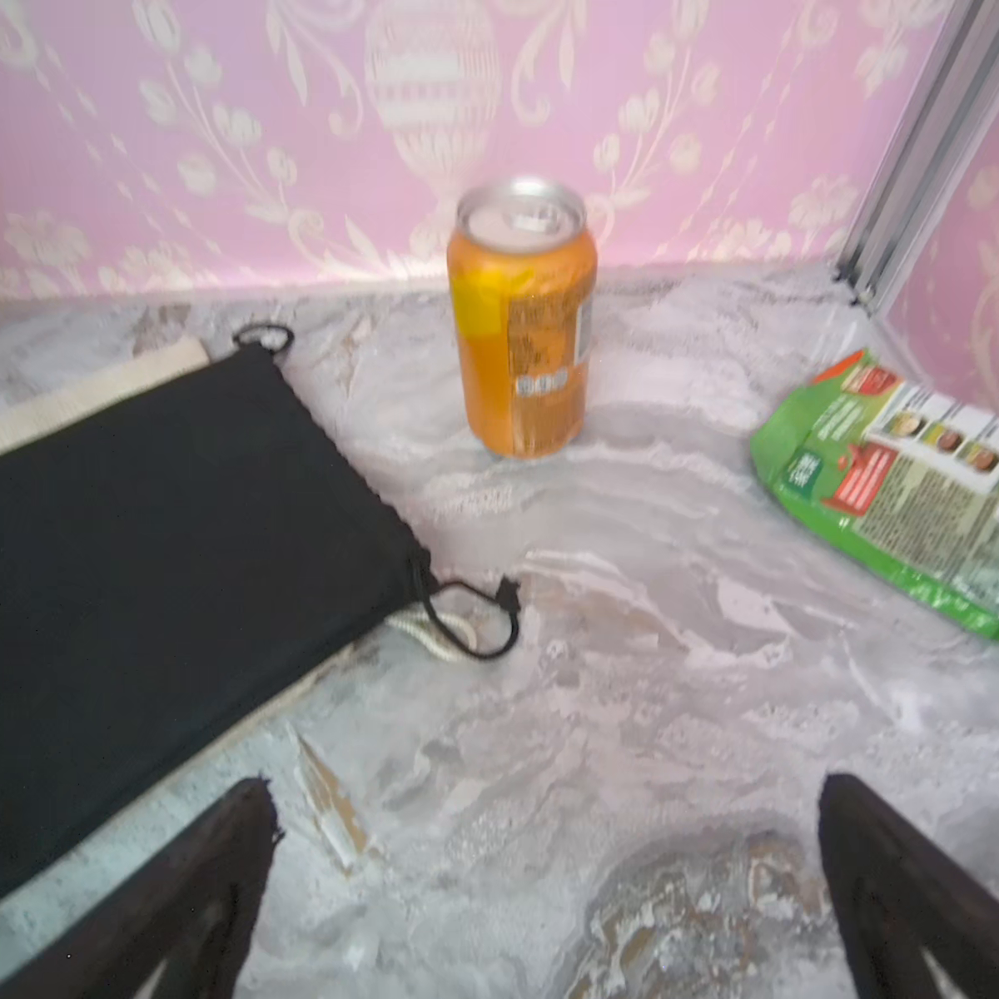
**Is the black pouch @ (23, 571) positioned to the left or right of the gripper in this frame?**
Should be left.

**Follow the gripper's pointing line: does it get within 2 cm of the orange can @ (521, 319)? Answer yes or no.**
no

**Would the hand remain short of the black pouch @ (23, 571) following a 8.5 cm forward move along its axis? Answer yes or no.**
yes

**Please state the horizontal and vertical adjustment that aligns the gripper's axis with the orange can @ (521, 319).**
Go 0.008 m left and 0.044 m up.

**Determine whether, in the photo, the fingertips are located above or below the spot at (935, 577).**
In the photo, the fingertips are below the spot at (935, 577).

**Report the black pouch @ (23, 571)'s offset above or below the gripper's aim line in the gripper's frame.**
Go 0.050 m down.

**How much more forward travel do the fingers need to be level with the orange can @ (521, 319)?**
About 0.172 m.

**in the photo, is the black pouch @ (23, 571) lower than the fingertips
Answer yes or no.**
No.

